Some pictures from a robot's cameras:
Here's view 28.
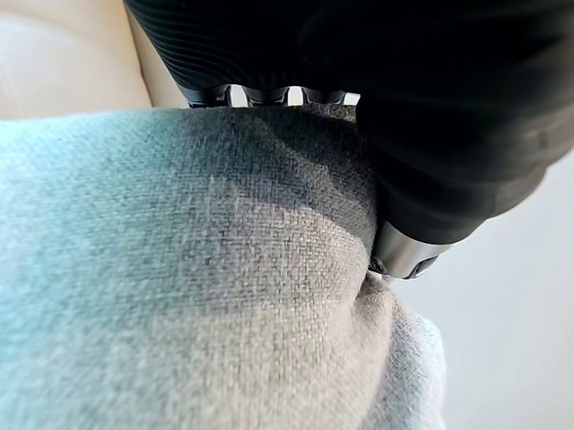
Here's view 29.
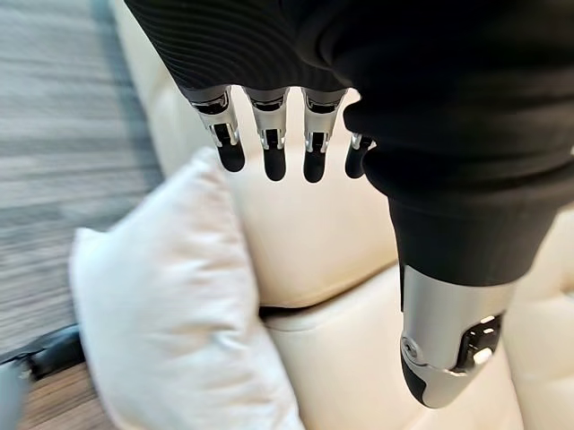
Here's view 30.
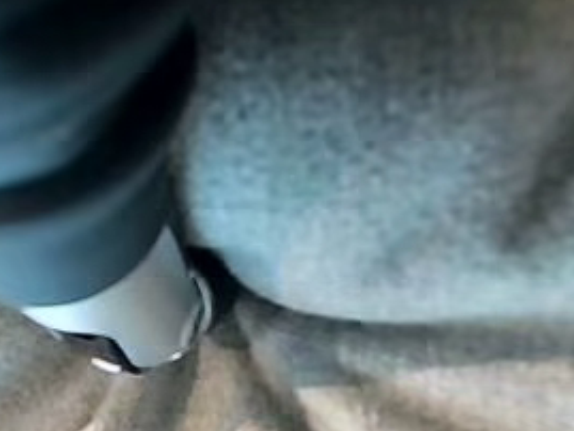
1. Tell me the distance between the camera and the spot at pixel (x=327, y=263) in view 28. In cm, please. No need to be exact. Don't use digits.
Seven centimetres.
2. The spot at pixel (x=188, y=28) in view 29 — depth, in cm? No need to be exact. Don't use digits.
Seven centimetres.
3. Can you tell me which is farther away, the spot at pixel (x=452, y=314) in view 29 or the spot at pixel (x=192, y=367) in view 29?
The spot at pixel (x=192, y=367) in view 29.
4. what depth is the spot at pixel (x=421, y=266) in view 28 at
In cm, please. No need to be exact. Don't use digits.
Eight centimetres.
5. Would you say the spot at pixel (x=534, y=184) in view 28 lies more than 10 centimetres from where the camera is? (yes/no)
No.
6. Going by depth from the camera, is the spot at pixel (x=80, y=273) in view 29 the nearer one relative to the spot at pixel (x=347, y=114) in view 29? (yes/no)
No.
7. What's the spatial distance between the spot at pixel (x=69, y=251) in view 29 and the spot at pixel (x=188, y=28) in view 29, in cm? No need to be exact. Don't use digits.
Fifty-eight centimetres.
